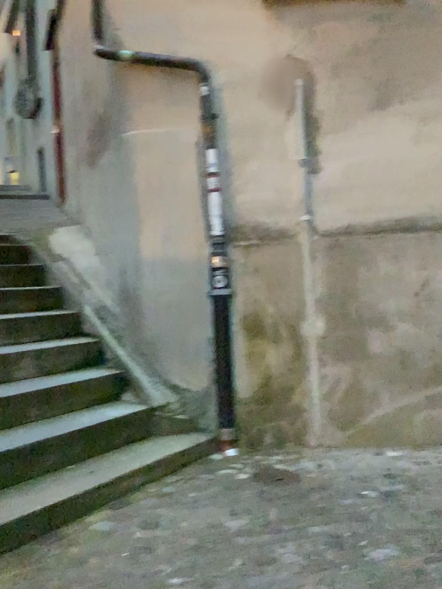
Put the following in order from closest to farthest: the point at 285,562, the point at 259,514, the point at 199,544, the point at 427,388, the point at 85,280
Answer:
the point at 285,562
the point at 199,544
the point at 259,514
the point at 427,388
the point at 85,280

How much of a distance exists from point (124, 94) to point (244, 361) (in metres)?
1.89

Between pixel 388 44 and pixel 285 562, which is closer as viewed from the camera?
pixel 285 562

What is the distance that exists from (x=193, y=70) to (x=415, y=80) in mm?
1441

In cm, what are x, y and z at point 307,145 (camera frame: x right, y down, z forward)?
(55, -96, 406)

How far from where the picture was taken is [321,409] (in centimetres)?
388

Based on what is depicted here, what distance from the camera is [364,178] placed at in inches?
159

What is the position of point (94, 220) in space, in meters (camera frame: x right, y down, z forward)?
(-0.95, -0.55, 4.76)

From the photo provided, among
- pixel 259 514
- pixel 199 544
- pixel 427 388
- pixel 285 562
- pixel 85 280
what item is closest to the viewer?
pixel 285 562

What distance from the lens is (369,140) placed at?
4.06 metres

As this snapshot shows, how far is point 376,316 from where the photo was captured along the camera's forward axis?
3.93 meters

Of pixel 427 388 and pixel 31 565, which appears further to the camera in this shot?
pixel 427 388

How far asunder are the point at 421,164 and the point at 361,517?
2.28 metres

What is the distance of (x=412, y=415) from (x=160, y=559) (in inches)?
77.3

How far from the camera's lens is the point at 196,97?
4.09 m

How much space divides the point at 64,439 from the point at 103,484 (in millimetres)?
402

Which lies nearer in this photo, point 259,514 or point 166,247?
point 259,514

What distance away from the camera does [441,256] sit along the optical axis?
155 inches

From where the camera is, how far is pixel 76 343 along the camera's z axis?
435 centimetres

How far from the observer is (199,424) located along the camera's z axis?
154 inches

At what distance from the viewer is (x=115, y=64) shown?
4.16 m

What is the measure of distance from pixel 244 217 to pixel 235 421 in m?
1.27

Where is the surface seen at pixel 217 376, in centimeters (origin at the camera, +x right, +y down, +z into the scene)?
(-2, 50, 391)
